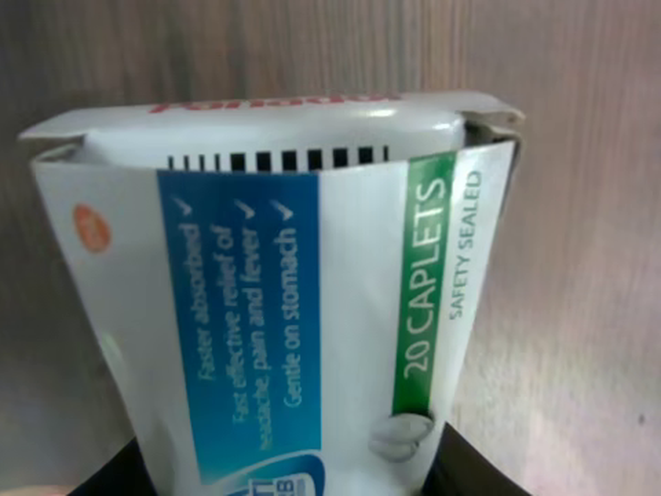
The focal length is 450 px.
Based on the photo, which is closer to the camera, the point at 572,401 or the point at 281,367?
the point at 281,367

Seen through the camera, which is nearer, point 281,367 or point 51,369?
point 281,367

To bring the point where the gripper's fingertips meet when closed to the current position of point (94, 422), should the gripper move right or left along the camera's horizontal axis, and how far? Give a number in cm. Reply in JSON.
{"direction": "left", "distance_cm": 4.9}

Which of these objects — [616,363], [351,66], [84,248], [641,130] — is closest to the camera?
[84,248]

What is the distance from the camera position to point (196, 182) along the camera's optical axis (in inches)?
1.75

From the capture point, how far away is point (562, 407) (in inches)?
5.51

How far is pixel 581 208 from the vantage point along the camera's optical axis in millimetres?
118

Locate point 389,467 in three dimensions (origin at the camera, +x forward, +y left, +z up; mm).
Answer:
(62, -8, -30)

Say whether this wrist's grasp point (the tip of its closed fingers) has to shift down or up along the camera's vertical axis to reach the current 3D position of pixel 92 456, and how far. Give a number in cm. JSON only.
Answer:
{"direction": "down", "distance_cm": 1.7}

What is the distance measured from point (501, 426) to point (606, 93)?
0.312 feet

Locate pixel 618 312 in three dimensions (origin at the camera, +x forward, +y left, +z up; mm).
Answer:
(133, -83, -18)

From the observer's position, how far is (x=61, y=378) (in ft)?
0.32

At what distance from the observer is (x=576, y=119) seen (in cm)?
11.0

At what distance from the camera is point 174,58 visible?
0.08 m

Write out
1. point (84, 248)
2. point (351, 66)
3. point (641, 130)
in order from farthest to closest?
point (641, 130) → point (351, 66) → point (84, 248)

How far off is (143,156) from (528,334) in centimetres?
11.4

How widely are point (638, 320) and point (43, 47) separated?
0.16 m

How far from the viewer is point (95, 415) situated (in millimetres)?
102

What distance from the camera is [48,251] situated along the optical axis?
0.288ft

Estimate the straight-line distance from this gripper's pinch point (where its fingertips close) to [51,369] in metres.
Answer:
0.06

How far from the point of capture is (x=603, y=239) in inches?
4.85

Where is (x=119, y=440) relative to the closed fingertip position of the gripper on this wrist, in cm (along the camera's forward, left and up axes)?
(1.0, 4.4, -1.3)

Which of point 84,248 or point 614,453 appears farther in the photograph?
point 614,453

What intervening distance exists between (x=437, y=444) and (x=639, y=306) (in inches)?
4.01

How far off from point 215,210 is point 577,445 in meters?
0.15

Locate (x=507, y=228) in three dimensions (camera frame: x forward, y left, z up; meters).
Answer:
(0.115, -0.044, 0.005)
